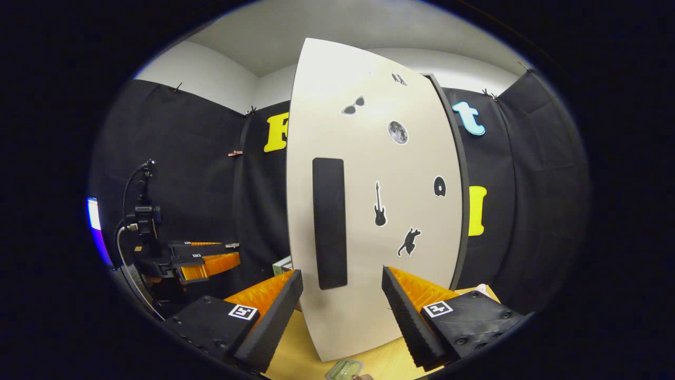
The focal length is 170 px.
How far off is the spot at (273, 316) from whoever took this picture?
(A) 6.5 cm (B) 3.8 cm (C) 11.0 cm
A

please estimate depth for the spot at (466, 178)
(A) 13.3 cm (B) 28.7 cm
B

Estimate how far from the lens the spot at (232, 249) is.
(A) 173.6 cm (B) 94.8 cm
B

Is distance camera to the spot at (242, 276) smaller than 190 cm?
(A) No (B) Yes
B

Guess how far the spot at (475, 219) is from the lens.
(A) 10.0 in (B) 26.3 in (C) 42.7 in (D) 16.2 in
B

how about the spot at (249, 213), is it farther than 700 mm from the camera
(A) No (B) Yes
B

